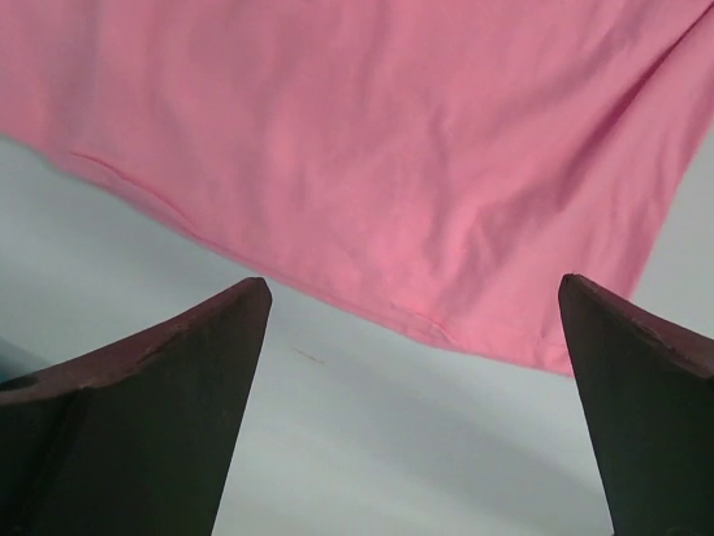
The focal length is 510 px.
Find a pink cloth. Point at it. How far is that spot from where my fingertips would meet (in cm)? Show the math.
Where the fingertips would meet: pixel (410, 288), depth ≈ 14.9 cm
Pink cloth: pixel (419, 113), depth ≈ 28.1 cm
Ahead = object depth − fingertip depth = 28.1 − 14.9 = 13.2 cm
Right of the fingertips ≈ 0.3 cm
Down from the fingertips ≈ -8.1 cm
Straight-line distance = √(ahead² + right² + down²) = √(13.2² + 0.3² + (-8.1)²) = 15.5 cm
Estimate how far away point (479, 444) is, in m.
0.378
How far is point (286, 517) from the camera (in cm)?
38.6
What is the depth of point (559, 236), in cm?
31.6
